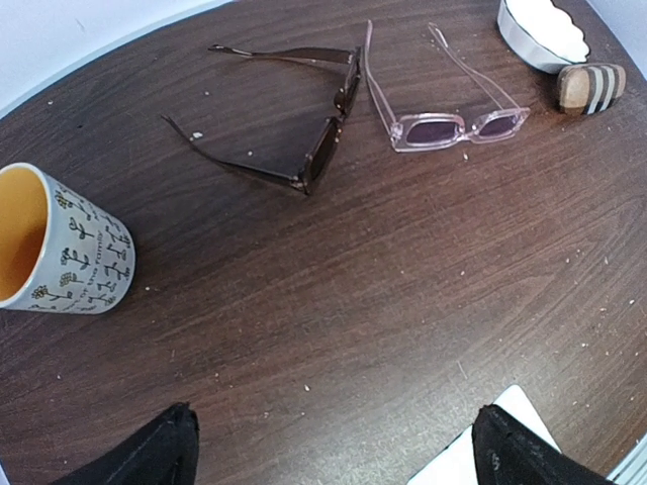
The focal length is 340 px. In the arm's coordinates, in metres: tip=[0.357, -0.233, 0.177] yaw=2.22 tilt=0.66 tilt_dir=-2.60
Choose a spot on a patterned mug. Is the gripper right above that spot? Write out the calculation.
Patterned mug: at (66, 252)
Going straight down, the gripper lands at: (317, 370)
Offset right in the image ~ -0.152 m
Offset up in the image ~ 0.065 m
Image right, in the arm's axes = (cos(yaw), sin(yaw)) = (cos(2.22), sin(2.22)) = (-0.605, 0.797)
Image up, in the arm's axes = (-sin(yaw), cos(yaw)) = (-0.797, -0.605)
Move = offset right * image right + offset up * image up = -0.152 * (-0.605, 0.797) + 0.065 * (-0.797, -0.605) = (0.040, -0.160) m
Goal = tip + move = (0.357, -0.233) + (0.040, -0.160) = (0.397, -0.393) m
Length of the move = sqrt(0.040**2 + (-0.160)**2) = 0.165 m
Lined up (within 0.02 m)? 0.165 >= 0.02, so no
